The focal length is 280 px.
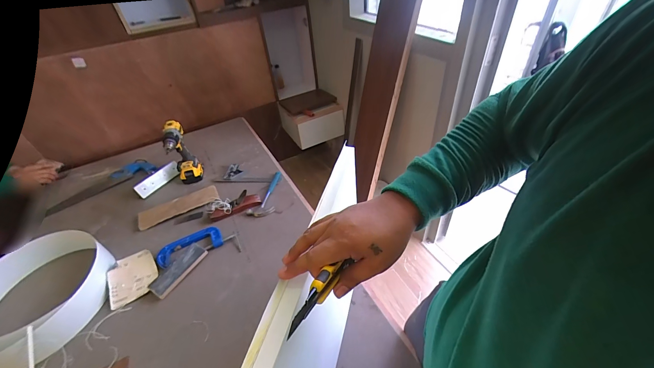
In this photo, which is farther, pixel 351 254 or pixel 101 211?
pixel 101 211

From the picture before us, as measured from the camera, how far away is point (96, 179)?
1260 mm

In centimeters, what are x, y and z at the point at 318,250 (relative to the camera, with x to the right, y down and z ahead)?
(-0.9, 7.2, 30.1)

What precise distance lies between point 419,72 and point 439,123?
0.243 meters

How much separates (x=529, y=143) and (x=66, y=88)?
1.992 metres

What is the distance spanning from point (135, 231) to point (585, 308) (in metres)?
1.212

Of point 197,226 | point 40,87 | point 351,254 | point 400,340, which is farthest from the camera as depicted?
point 40,87

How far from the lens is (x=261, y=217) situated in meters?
1.008

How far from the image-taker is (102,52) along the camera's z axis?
1412 mm

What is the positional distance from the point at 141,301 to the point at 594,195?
98.7 centimetres

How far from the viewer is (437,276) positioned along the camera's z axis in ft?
4.500

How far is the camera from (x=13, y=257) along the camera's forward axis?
0.772 metres

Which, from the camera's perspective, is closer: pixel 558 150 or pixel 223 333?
pixel 558 150

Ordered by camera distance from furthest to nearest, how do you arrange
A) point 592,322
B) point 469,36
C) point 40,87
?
1. point 40,87
2. point 469,36
3. point 592,322

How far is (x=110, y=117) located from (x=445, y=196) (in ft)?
6.165

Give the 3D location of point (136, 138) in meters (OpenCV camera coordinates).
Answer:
(-1.146, -0.274, 1.660)

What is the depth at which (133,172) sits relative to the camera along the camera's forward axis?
125.3 cm

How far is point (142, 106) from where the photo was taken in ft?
5.378

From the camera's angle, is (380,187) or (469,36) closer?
(469,36)

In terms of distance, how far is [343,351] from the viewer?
667 millimetres

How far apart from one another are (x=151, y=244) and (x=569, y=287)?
112.6 centimetres

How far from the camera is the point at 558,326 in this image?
0.180 meters

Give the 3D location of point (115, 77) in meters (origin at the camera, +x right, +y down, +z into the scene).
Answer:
(-1.155, -0.580, 1.509)
